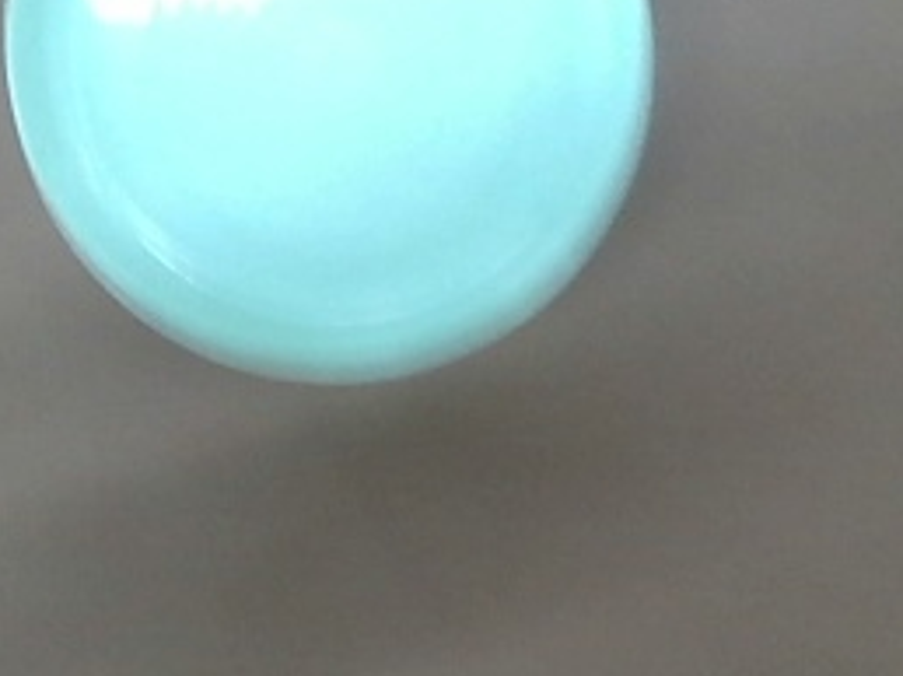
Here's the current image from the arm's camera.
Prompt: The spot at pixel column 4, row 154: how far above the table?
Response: It's 0 millimeters up.

